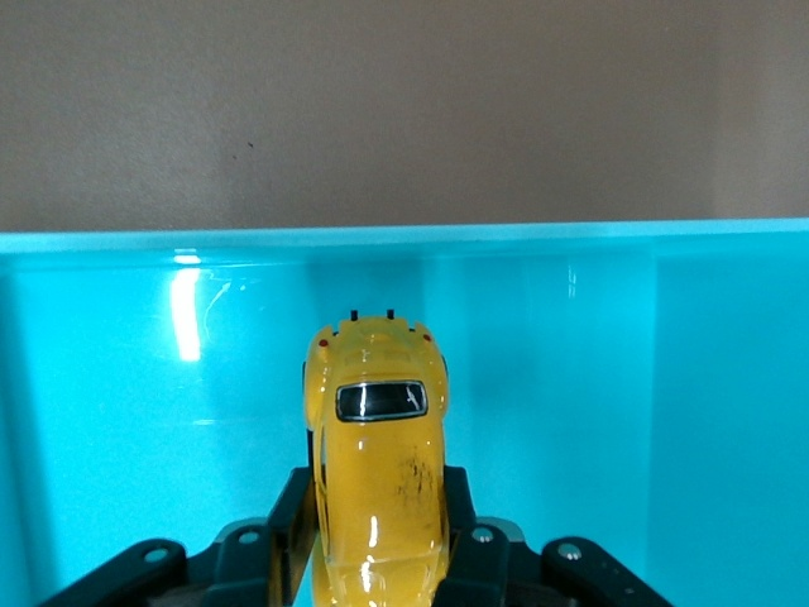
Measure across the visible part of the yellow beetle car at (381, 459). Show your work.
Actual span ≈ 3.9 cm
Edge pixels: (312, 459), (444, 459)
Apparent span = 444 − 312 = 132 px
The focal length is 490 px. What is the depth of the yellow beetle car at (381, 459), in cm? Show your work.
Distance from the camera = focal length × actual span / apparent span = 490 × 3.9 / 132 = 14.5 cm
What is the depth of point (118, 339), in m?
0.20
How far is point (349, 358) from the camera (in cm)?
14.5
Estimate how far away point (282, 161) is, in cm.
20.5
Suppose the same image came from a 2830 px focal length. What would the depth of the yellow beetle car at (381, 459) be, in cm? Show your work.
Distance from the camera = focal length × actual span / apparent span = 2830 × 3.9 / 132 = 83.6 cm
